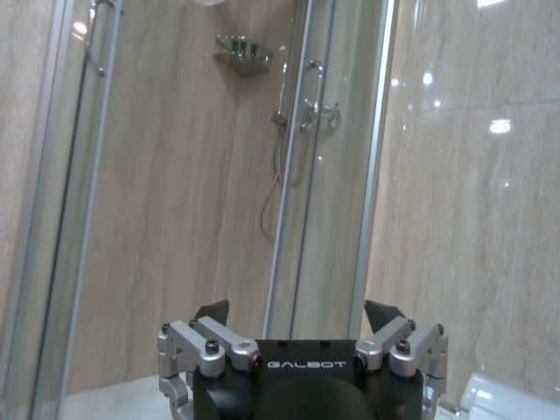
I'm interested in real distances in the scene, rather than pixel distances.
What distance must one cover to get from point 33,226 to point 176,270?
60.1 centimetres

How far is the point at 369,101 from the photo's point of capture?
1109 mm

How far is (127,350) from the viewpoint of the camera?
1300mm

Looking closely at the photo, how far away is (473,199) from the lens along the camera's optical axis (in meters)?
0.874

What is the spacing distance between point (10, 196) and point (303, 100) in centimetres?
102.9

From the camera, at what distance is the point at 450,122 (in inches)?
37.04

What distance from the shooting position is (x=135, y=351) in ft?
4.355

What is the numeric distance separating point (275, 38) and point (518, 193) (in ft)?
3.964

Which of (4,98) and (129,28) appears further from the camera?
(129,28)

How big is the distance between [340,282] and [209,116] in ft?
3.127

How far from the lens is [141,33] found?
1.244 metres

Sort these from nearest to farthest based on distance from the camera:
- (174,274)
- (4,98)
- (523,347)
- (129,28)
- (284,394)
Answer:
(284,394) < (523,347) < (4,98) < (129,28) < (174,274)

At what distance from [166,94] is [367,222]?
102.0cm

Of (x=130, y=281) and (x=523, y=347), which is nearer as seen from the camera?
(x=523, y=347)

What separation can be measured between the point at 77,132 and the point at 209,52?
2.916ft

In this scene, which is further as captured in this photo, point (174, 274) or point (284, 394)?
point (174, 274)

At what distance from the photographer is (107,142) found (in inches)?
44.90

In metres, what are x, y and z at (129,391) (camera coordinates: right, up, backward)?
(-0.720, -0.614, -1.310)

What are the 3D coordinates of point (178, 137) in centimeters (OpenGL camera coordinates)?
(-52.1, 28.8, -140.5)

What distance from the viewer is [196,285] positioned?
1.540 meters

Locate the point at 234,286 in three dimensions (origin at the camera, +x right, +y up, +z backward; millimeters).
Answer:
(-255, -277, -1475)

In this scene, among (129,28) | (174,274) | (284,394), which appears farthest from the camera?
(174,274)

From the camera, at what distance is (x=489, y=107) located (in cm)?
88.1
